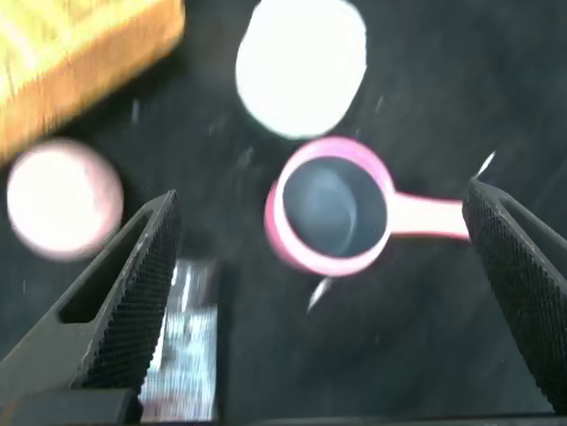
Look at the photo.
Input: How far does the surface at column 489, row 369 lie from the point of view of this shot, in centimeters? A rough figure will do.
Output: 33 centimeters or so.
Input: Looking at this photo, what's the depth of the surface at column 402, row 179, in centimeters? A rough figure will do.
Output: The surface at column 402, row 179 sits about 34 centimeters away.
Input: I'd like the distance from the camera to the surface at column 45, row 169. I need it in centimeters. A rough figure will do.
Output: 23 centimeters from the camera.
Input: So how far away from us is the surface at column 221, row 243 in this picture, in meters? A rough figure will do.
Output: Close to 0.29 meters.
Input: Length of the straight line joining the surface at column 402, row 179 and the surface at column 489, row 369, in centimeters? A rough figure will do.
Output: It comes to 18 centimeters.
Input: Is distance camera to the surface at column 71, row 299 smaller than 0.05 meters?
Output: nope
